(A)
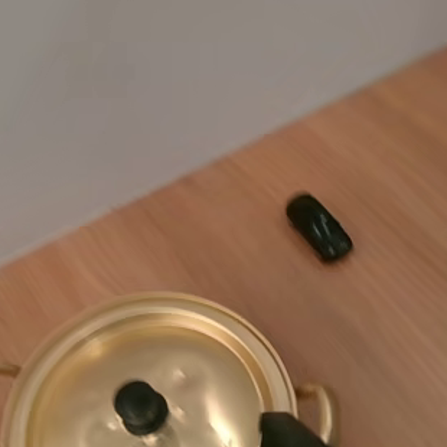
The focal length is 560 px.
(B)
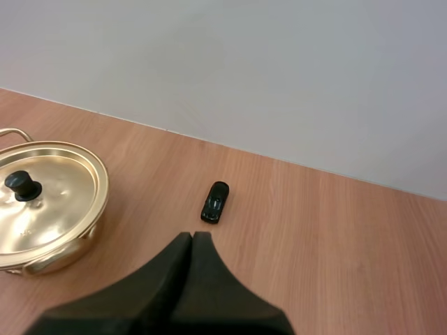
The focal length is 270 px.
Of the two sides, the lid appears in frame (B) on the left.
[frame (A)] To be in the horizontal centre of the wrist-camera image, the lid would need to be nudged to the right.
